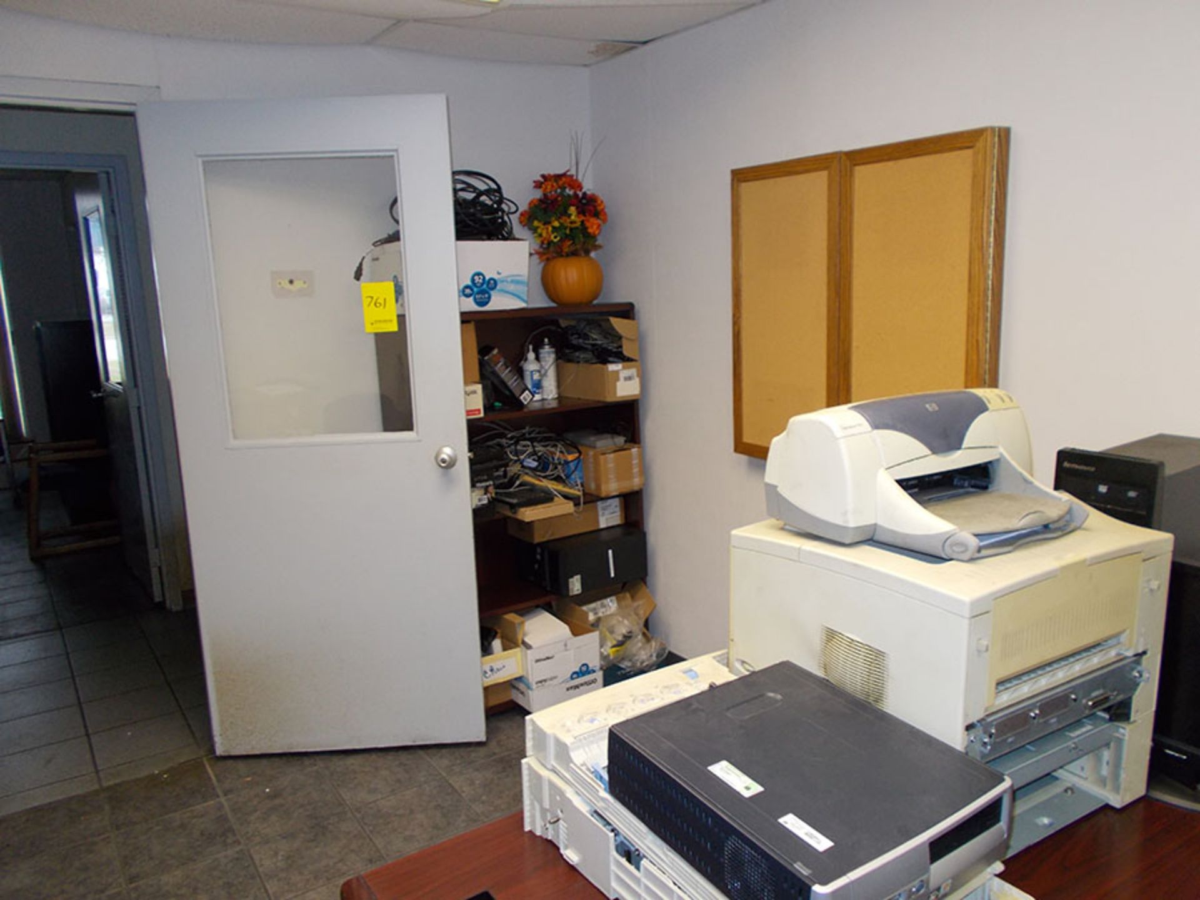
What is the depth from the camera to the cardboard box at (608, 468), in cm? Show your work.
Edges: (582, 471), (643, 471)
Real span across the view ≈ 22.9 cm
Apparent span = 643 − 582 = 61 px
Focal length ≈ 870 px
Distance from the camera = focal length × real span / apparent span = 870 × 22.9 / 61 = 326.6 cm
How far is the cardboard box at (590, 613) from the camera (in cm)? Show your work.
Edges: (557, 617), (653, 597)
Real span across the view ≈ 37.3 cm
Apparent span = √((653 − 557)² + (617 − 597)²) = 98 px
Distance from the camera = focal length × real span / apparent span = 870 × 37.3 / 98 = 331.1 cm
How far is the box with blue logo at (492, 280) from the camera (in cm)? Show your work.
Edges: (457, 275), (529, 275)
Real span across the view ≈ 24.8 cm
Apparent span = 529 − 457 = 72 px
Distance from the camera = focal length × real span / apparent span = 870 × 24.8 / 72 = 299.7 cm
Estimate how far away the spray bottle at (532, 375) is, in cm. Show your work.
Edges: (527, 345), (535, 400)
Real span across the view ≈ 20.2 cm
Apparent span = √((535 − 527)² + (400 − 345)²) = 56 px
Distance from the camera = focal length × real span / apparent span = 870 × 20.2 / 56 = 313.8 cm
